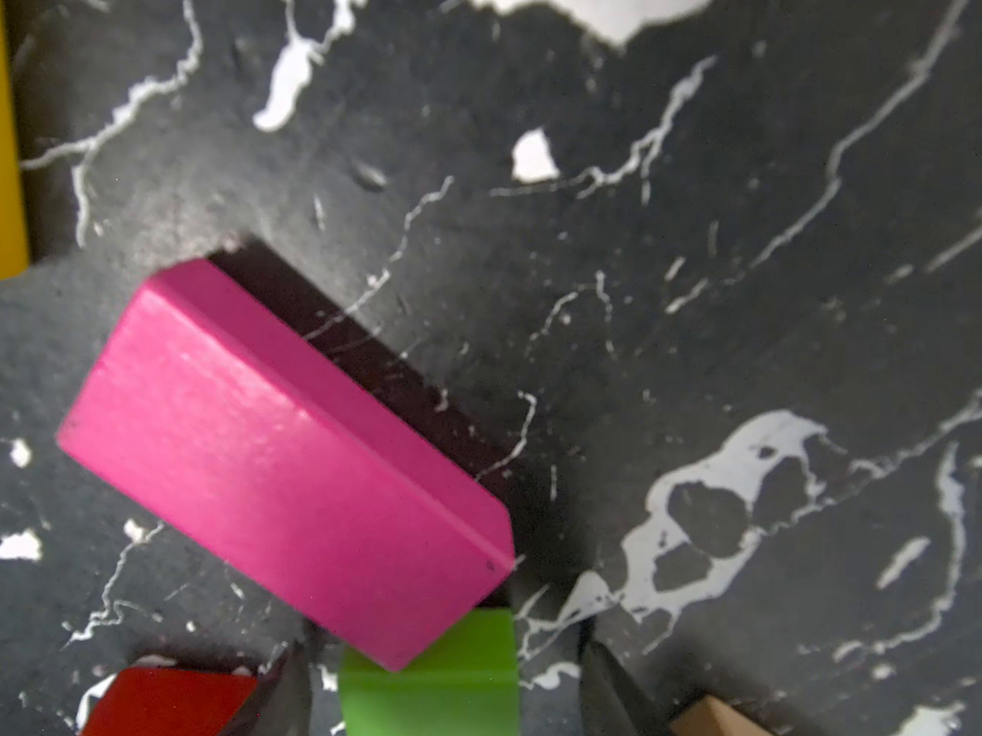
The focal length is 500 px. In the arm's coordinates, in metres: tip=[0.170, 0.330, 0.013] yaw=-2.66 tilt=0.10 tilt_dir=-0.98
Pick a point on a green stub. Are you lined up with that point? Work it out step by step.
Green stub: at (432, 714)
Where the gripper would land: (450, 670)
Offset right in the picture ≈ -0.003 m
Offset up in the picture ≈ 0.003 m
Picture right, in the arm's axes = (cos(yaw), sin(yaw)) = (cos(-2.66), sin(-2.66)) = (-0.886, -0.463)
Picture up, in the arm's axes = (-sin(yaw), cos(yaw)) = (0.463, -0.886)
Move = offset right × picture right + offset up × picture up = -0.003 × (-0.886, -0.463) + 0.003 × (0.463, -0.886) = (0.004, -0.001) m
Target = tip + move = (0.170, 0.330) + (0.004, -0.001) = (0.174, 0.329) m
Length of the move = √(0.004² + (-0.001)²) = 0.004 m
Lined up (within 0.02 m)? 0.004 < 0.02, so yes
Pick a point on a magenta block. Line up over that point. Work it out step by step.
Magenta block: at (288, 461)
Where the gripper would land: (450, 670)
Offset right in the picture ≈ -0.021 m
Offset up in the picture ≈ 0.050 m
Picture right, in the arm's axes = (cos(yaw), sin(yaw)) = (cos(-2.66), sin(-2.66)) = (-0.886, -0.463)
Picture up, in the arm's axes = (-sin(yaw), cos(yaw)) = (0.463, -0.886)
Move = offset right × picture right + offset up × picture up = -0.021 × (-0.886, -0.463) + 0.050 × (0.463, -0.886) = (0.042, -0.035) m
Target = tip + move = (0.170, 0.330) + (0.042, -0.035) = (0.212, 0.295) m
Length of the move = √(0.042² + (-0.035)²) = 0.055 m
Lined up to begin with (within 0.02 m)? 0.055 ≥ 0.02, so no
